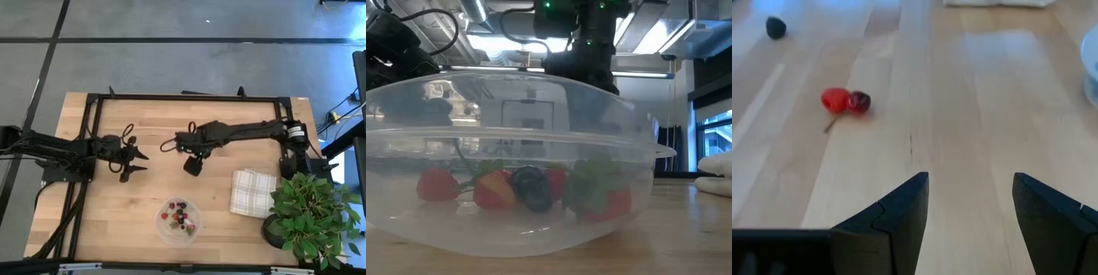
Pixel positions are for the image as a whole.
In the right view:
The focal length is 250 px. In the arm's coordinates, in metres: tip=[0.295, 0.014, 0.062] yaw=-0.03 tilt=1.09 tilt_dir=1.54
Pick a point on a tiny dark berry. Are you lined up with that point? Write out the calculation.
Tiny dark berry: at (775, 27)
Where the gripper would land if lowered vertically: (967, 242)
Gap right in the image ≈ -0.240 m
Gap up in the image ≈ 0.269 m
Image right, in the arm's axes = (cos(yaw), sin(yaw)) = (cos(-0.03), sin(-0.03)) = (1.000, -0.030)
Image up, in the arm's axes = (-sin(yaw), cos(yaw)) = (0.030, 1.000)
Move = gap right * image right + gap up * image up = -0.240 * (1.000, -0.030) + 0.269 * (0.030, 1.000) = (-0.232, 0.276) m
Target = tip + move = (0.295, 0.014) + (-0.232, 0.276) = (0.063, 0.290) m
Distance to move = sqrt((-0.232)^2 + 0.276^2) = 0.361 m
Lined up (within 0.02 m)? 0.361 >= 0.02, so no
